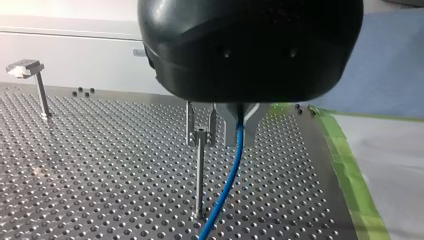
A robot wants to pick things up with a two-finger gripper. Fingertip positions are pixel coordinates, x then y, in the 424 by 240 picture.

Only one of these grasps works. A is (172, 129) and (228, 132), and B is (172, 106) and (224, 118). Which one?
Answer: A

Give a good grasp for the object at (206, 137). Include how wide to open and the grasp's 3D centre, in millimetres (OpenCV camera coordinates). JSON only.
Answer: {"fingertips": [[168, 124], [234, 136]], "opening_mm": 76, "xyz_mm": [-16, 1, 335]}

